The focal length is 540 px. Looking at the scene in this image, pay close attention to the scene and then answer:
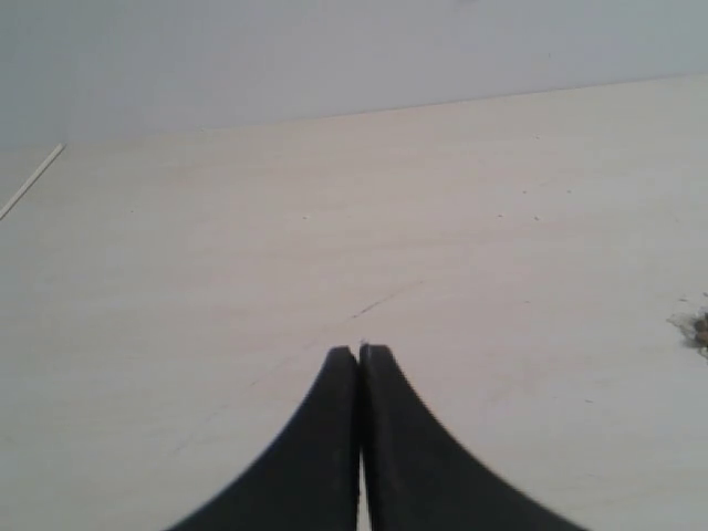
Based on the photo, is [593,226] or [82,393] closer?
[82,393]

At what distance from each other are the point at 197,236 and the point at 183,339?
0.13 meters

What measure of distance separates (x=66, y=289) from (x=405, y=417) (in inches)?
17.39

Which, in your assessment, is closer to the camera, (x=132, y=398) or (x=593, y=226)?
(x=132, y=398)

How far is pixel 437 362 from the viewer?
34.5 cm

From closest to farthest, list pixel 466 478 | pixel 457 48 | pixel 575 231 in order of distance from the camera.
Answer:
pixel 466 478 → pixel 575 231 → pixel 457 48

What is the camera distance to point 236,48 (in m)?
0.63

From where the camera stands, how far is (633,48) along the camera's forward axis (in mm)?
629

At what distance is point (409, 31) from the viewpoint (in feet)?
2.02

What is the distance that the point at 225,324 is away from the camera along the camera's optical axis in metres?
0.40

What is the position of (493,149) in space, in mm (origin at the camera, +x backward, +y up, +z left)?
(-561, 94, -146)

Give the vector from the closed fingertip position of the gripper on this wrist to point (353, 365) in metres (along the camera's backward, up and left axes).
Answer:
(0.015, 0.008, 0.001)

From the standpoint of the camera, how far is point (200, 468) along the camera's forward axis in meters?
0.30

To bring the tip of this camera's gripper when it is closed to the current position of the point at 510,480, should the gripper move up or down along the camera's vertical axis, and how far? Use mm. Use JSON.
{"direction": "down", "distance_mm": 90}

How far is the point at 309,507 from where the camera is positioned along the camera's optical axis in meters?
0.06

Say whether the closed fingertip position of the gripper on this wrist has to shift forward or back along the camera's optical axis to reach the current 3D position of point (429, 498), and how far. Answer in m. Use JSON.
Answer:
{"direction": "back", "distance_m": 0.056}

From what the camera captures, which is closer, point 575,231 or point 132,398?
point 132,398

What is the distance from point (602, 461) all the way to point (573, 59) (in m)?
0.50

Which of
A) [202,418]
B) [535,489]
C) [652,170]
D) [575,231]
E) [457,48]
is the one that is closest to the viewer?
[535,489]

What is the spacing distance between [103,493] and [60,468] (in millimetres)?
37

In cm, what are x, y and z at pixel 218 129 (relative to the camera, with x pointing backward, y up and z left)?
(-68.8, 14.0, 16.8)

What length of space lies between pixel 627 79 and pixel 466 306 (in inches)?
17.26

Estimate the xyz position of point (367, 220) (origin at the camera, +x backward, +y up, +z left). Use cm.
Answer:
(-48.3, 1.8, -1.4)

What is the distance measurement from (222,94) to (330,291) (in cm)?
36.2

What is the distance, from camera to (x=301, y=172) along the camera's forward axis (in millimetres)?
570

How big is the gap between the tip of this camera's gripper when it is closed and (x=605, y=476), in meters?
0.22

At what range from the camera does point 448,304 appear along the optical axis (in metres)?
0.39
